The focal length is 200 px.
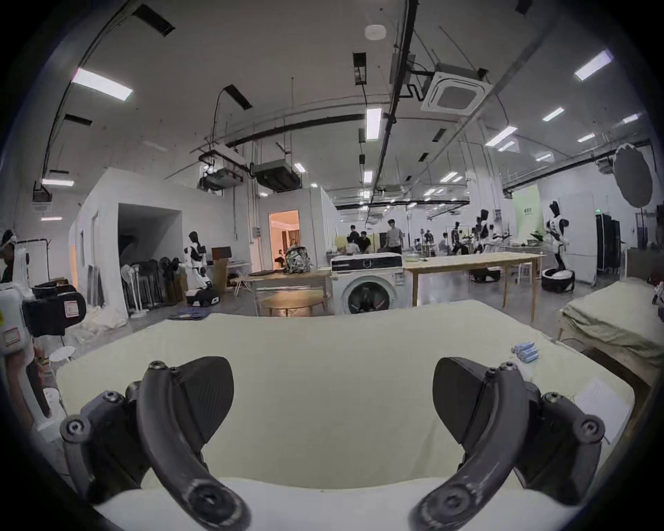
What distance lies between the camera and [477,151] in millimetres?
4719

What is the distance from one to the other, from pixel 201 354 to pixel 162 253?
578.8cm

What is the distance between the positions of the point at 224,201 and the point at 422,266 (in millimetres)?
6558

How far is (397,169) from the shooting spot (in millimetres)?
8112

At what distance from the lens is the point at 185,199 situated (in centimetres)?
422.4

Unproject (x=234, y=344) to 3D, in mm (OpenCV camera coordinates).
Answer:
(-431, 352, 761)

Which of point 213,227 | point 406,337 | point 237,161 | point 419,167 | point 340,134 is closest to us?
point 406,337

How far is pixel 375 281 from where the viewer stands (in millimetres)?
1552

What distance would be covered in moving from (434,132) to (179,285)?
391.25 inches

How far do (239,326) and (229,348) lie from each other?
27.5 cm

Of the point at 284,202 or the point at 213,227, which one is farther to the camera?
the point at 284,202

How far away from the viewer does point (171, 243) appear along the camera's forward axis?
4243 millimetres

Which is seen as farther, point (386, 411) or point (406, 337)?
point (406, 337)

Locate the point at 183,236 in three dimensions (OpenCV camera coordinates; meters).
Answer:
(-3.921, -0.766, 4.197)

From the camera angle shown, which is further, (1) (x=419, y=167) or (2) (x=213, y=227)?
(1) (x=419, y=167)

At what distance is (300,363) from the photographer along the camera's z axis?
624 millimetres

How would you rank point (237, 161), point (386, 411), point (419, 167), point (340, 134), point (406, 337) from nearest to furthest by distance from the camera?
point (386, 411) < point (406, 337) < point (237, 161) < point (340, 134) < point (419, 167)

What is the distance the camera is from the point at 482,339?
22.57 inches

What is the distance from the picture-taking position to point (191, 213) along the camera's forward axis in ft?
14.596

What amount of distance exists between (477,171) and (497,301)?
198.02 inches

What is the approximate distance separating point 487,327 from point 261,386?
89.8 centimetres

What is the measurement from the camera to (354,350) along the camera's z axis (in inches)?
27.17

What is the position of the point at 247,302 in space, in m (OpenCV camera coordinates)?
(-1.739, 0.761, 3.761)
